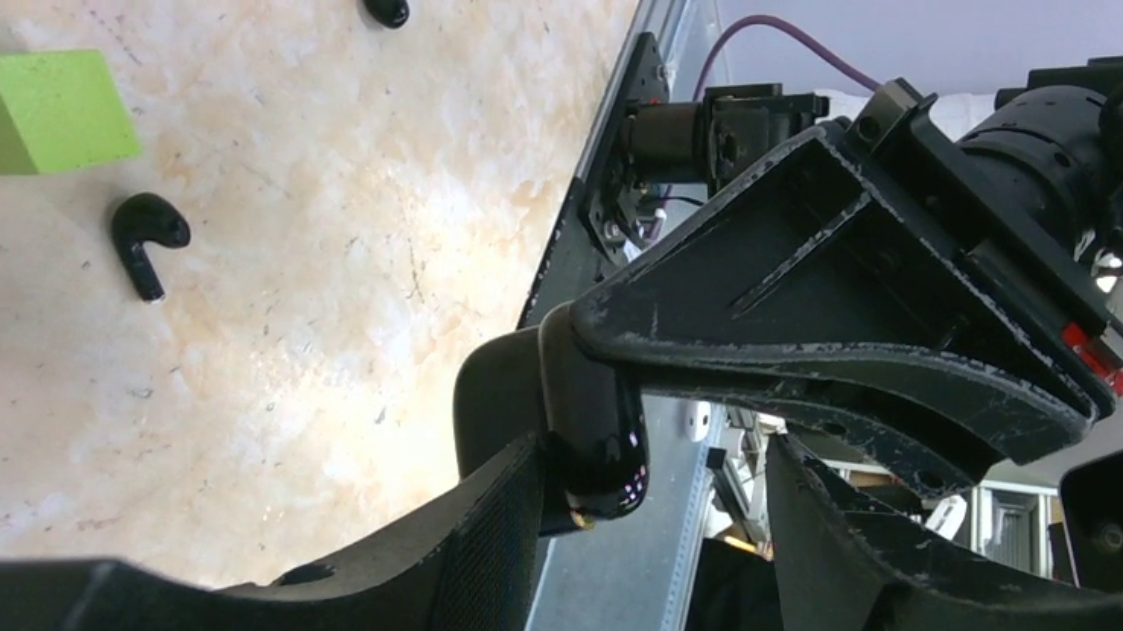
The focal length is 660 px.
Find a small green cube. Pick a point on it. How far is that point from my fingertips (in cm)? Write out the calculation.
Where the fingertips would meet: pixel (656, 450), depth ≈ 14.9 cm
Small green cube: pixel (64, 117), depth ≈ 15.3 cm
Ahead = object depth - fingertip depth = 15.3 - 14.9 = 0.4 cm
Right of the fingertips ≈ -13.9 cm
Down from the fingertips ≈ -7.8 cm
Distance = √(ahead² + right² + down²) = √(0.4² + (-13.9)² + (-7.8)²) = 15.9 cm
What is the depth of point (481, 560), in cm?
9.3
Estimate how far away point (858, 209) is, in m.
0.161
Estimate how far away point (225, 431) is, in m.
0.227
